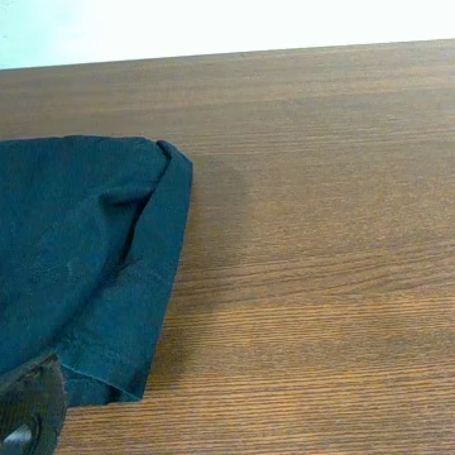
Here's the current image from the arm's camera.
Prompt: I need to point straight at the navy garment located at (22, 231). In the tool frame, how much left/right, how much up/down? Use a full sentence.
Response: In the tool frame, pointing the fingers straight at the navy garment located at (22, 231) calls for a shift of 6.4 inches to the left and 2.0 inches down.

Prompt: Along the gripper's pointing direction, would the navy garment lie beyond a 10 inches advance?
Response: no

